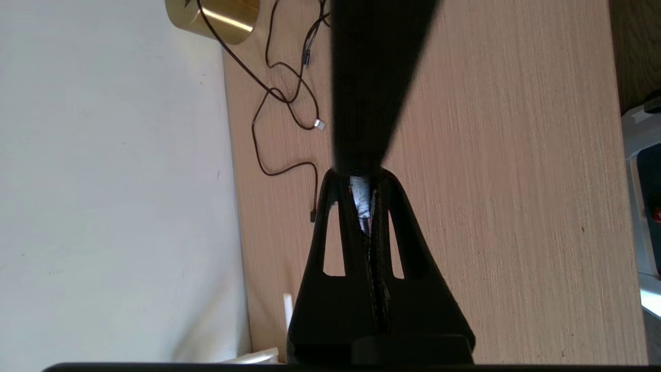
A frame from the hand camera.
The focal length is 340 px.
* **point (319, 31) depth from viewpoint (cm):** 48
